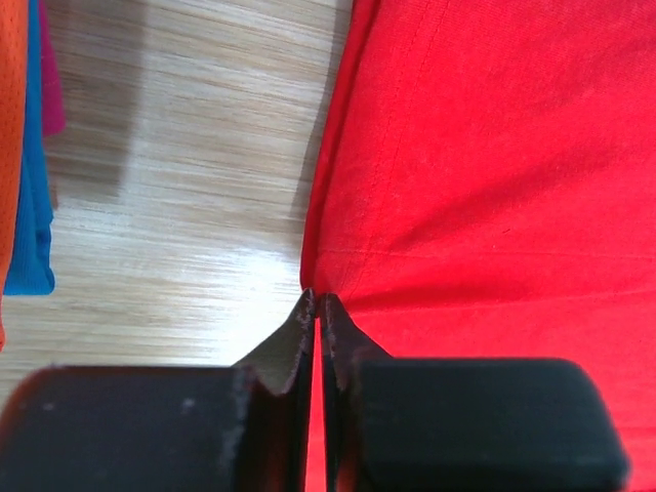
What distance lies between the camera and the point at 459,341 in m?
0.191

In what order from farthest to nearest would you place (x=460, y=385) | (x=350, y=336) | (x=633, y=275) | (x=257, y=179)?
(x=633, y=275), (x=257, y=179), (x=350, y=336), (x=460, y=385)

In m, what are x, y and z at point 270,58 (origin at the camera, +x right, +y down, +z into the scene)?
(-0.018, -0.059, 0.125)

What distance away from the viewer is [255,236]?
15.7cm

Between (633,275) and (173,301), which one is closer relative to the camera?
(173,301)

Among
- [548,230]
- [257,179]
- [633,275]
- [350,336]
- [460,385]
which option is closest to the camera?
[460,385]

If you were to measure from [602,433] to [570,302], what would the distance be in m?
0.185

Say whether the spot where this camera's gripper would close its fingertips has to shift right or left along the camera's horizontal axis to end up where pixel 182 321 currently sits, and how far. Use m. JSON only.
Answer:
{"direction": "left", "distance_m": 0.059}

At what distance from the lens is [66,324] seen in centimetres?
16.3

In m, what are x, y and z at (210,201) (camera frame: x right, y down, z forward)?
(-0.043, -0.017, 0.146)

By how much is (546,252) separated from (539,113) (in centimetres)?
6.1

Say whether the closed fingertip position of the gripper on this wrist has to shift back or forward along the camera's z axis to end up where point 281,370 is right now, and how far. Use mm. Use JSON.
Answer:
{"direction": "back", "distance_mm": 73}

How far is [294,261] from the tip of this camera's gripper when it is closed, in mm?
24

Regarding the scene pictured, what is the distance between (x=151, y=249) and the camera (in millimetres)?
152

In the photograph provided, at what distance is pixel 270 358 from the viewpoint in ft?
0.276

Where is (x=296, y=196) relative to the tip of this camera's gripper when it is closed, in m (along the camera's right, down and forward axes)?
(-0.009, -0.038, 0.002)

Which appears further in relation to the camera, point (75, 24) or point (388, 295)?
point (388, 295)

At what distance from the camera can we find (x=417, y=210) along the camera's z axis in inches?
5.91

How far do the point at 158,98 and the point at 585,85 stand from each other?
14.5cm

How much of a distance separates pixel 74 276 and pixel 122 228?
2.9cm

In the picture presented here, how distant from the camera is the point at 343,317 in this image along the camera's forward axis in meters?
0.114

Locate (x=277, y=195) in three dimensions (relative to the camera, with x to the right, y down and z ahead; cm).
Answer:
(-1.9, -2.0, 15.0)

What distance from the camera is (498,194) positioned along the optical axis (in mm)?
154

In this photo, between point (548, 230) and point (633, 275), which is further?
point (633, 275)

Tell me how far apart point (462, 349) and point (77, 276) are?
0.559ft

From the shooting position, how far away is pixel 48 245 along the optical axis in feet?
0.380

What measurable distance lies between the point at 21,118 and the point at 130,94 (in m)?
0.047
